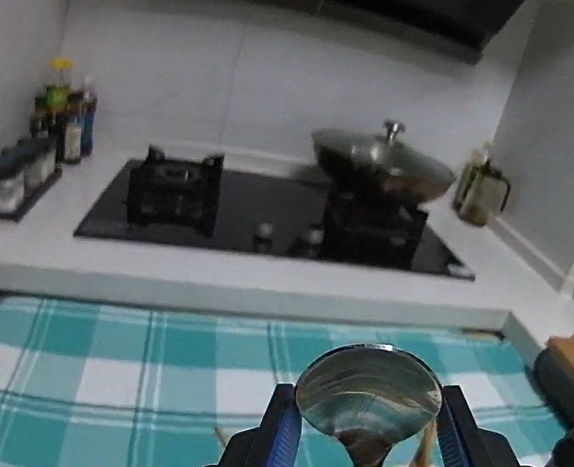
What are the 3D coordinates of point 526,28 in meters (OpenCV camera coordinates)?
(0.684, -0.660, 1.020)

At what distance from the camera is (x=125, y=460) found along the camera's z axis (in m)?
0.37

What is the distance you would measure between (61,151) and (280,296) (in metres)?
0.68

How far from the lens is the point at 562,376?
52.7 cm

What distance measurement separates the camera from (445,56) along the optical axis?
1.05 meters

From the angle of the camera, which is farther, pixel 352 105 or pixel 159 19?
pixel 352 105

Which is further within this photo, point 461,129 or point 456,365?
point 461,129

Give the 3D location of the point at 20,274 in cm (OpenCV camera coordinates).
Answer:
(-41.1, 4.6, 54.5)

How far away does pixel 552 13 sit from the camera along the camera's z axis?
3.005 ft

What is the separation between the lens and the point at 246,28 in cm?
97.9

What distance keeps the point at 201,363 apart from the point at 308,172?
0.72 meters

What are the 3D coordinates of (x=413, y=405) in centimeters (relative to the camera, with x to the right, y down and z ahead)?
(3.2, 4.5, 9.9)

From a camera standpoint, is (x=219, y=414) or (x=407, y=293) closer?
(x=219, y=414)

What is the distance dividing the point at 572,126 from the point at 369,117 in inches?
21.35

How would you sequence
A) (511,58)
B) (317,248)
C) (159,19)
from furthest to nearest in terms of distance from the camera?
(511,58)
(159,19)
(317,248)

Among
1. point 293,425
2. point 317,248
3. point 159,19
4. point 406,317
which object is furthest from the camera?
point 159,19

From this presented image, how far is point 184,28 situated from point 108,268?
0.68m

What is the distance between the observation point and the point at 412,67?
106.0cm

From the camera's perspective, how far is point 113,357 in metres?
0.50

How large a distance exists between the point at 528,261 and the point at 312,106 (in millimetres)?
693

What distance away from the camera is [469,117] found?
1134 mm

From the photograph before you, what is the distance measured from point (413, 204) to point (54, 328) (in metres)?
0.71

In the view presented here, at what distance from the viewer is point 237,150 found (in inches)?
44.02
